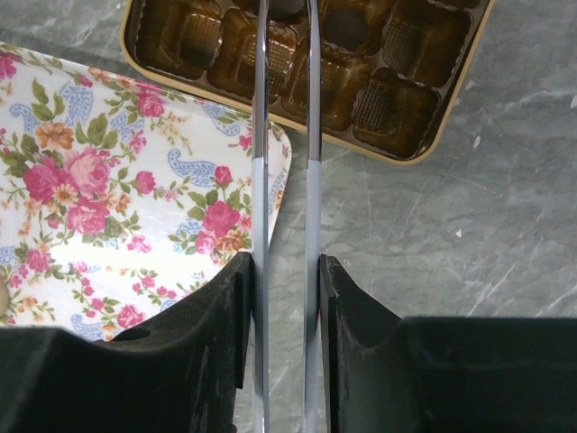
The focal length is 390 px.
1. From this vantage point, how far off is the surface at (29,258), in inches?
11.3 in.
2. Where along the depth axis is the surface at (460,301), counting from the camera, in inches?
It's roughly 11.7 in from the lens.
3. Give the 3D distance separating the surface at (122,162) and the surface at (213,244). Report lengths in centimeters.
Somewhere around 8.3 cm.
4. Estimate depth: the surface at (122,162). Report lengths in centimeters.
Estimated at 27.2 cm.
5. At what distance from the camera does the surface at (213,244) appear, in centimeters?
It's roughly 28.4 cm from the lens.
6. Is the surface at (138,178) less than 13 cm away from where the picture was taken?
No
